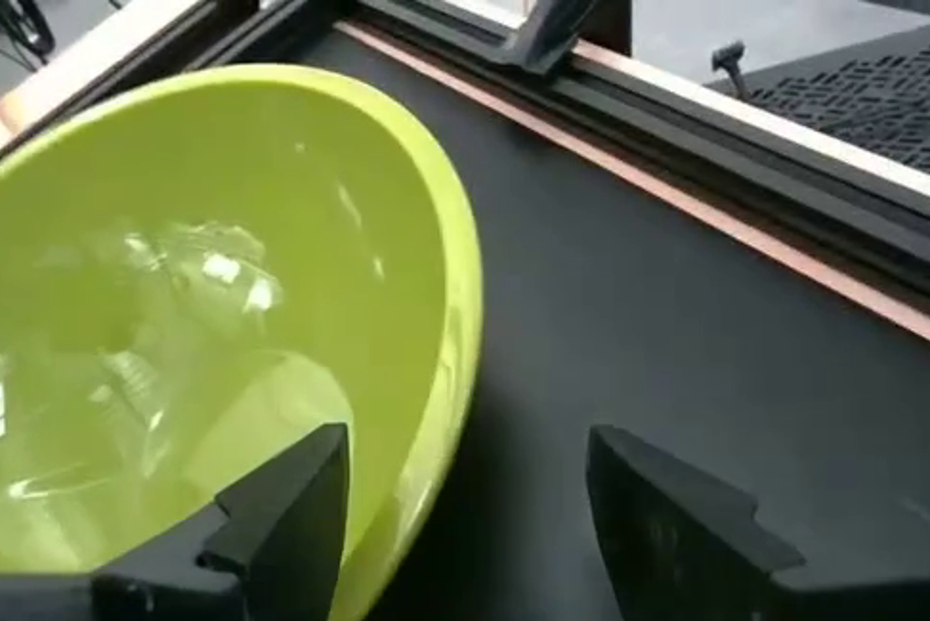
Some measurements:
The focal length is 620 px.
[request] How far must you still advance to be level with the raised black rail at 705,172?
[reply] 150 millimeters in the pointing direction.
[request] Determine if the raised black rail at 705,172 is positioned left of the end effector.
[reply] no
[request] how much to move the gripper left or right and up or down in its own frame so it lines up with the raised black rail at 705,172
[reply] You'd move 106 millimeters to the right and 35 millimeters up.
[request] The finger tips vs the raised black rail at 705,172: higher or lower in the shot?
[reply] The finger tips are lower in the shot.
